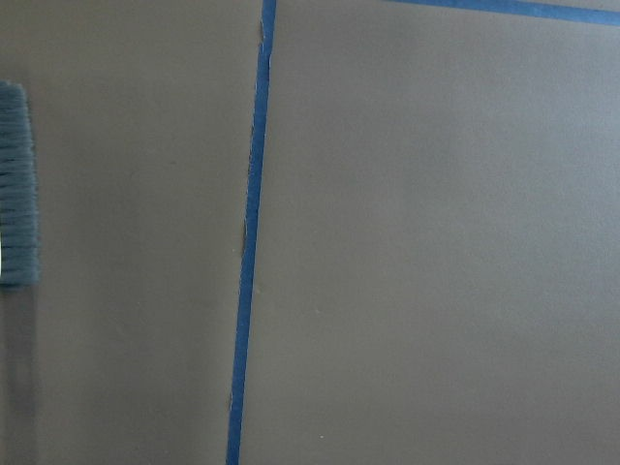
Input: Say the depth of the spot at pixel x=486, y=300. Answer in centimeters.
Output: 35.1 cm
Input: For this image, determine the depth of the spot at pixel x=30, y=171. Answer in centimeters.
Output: 33.0 cm
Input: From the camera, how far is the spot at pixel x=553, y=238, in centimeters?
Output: 34.9 cm
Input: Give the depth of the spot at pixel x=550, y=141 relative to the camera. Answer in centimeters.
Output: 34.4 cm
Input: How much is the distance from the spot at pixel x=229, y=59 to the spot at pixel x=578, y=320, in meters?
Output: 0.337 m
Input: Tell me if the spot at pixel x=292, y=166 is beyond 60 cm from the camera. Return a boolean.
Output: False
